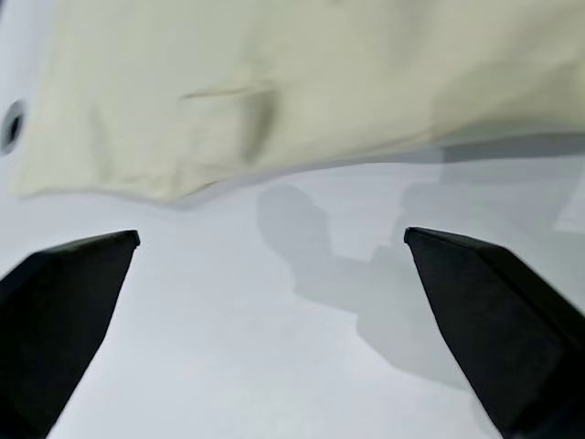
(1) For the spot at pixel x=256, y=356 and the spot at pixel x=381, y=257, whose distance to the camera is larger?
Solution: The spot at pixel x=256, y=356
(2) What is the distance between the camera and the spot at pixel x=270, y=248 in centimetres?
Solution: 16.0cm
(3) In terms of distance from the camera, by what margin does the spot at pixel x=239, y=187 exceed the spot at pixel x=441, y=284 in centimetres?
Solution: 9.4cm
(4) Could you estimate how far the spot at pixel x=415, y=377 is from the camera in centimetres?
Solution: 12.1cm
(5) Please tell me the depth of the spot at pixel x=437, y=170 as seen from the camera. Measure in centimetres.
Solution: 12.7cm
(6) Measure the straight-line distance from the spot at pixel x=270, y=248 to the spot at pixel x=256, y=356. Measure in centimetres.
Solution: 6.1cm
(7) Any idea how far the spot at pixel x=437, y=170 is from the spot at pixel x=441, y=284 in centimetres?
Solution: 6.7cm
